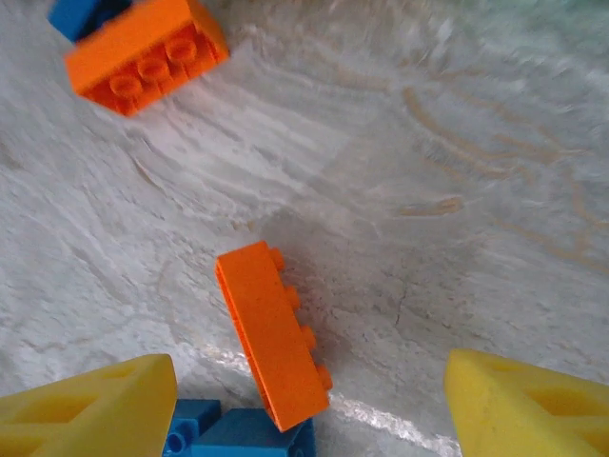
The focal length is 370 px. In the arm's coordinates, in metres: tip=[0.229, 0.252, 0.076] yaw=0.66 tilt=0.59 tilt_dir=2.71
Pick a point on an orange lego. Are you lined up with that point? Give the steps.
Orange lego: at (292, 386)
Spot straight below the gripper: (354, 325)
Error right in the picture: about -0.017 m
Error up in the picture: about -0.017 m
Picture right, in the arm's axes = (cos(yaw), sin(yaw)) = (cos(0.66), sin(0.66)) = (0.790, 0.613)
Picture up, in the arm's axes = (-sin(yaw), cos(yaw)) = (-0.613, 0.790)
Move = error right * picture right + error up * picture up = -0.017 * (0.790, 0.613) + (-0.017) * (-0.613, 0.790) = (-0.003, -0.024) m
Goal = tip + move = (0.229, 0.252) + (-0.003, -0.024) = (0.226, 0.228) m
Distance to move = sqrt((-0.003)^2 + (-0.024)^2) = 0.024 m
Lined up (within 0.02 m)? 0.024 >= 0.02, so no
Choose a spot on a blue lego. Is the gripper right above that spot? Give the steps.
Blue lego: at (77, 18)
Spot straight below the gripper: (354, 325)
Error right in the picture: about -0.110 m
Error up in the picture: about 0.134 m
Picture right, in the arm's axes = (cos(yaw), sin(yaw)) = (cos(0.66), sin(0.66)) = (0.790, 0.613)
Picture up, in the arm's axes = (-sin(yaw), cos(yaw)) = (-0.613, 0.790)
Move = error right * picture right + error up * picture up = -0.110 * (0.790, 0.613) + 0.134 * (-0.613, 0.790) = (-0.169, 0.038) m
Goal = tip + move = (0.229, 0.252) + (-0.169, 0.038) = (0.060, 0.290) m
Distance to move = sqrt((-0.169)^2 + 0.038^2) = 0.173 m
Lined up (within 0.02 m)? 0.173 >= 0.02, so no
